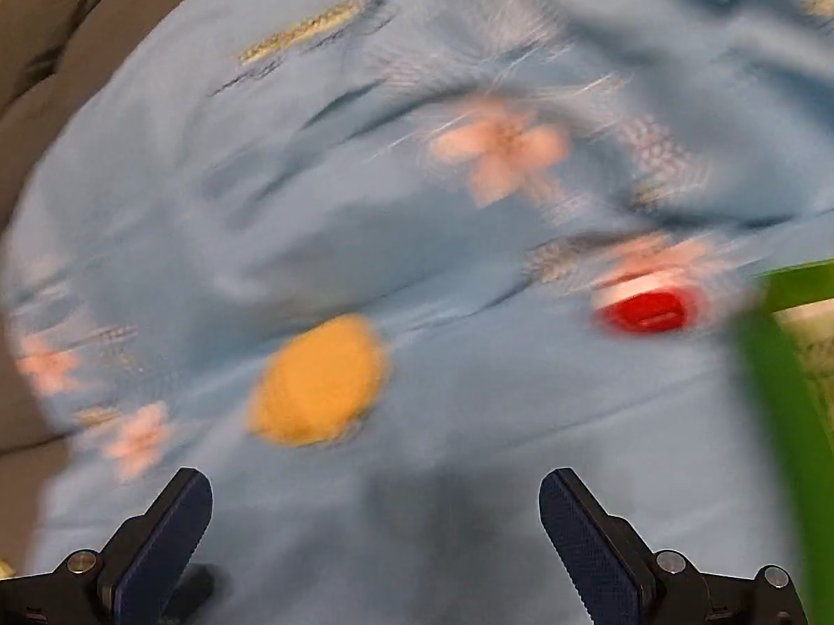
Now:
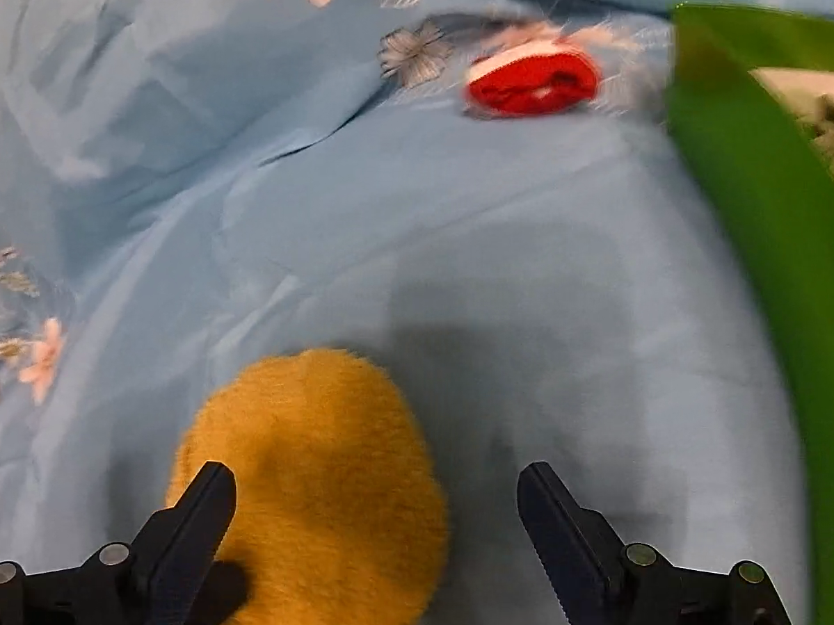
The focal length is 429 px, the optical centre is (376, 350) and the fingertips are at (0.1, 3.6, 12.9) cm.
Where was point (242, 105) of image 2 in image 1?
[404, 271]
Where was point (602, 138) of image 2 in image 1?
[697, 359]
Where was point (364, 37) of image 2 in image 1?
[523, 237]
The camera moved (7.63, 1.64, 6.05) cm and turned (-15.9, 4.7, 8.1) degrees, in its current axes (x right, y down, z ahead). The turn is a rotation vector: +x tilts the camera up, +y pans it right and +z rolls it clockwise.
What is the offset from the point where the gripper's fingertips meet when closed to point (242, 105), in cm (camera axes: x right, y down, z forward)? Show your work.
Match in image 1: (404, 271)
Lens distortion: too large to triangulate
Depth: about 26.1 cm
Right of the camera: about -9.7 cm
Down from the camera: about -17.7 cm
From the fingertips = (right, down, depth) - fingertips = (-9.7, -17.7, 26.1) - (0.1, 3.6, 12.9) = (-9.8, -21.3, 13.2) cm
Between the fingers? no
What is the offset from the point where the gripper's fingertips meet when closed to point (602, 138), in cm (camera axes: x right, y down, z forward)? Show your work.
Match in image 1: (697, 359)
Lens distortion: too large to triangulate
Depth: about 16.4 cm
Right of the camera: about 10.7 cm
Down from the camera: about -10.0 cm
From the fingertips = (right, down, depth) - fingertips = (10.7, -10.0, 16.4) - (0.1, 3.6, 12.9) = (10.6, -13.6, 3.5) cm
Between the fingers? no
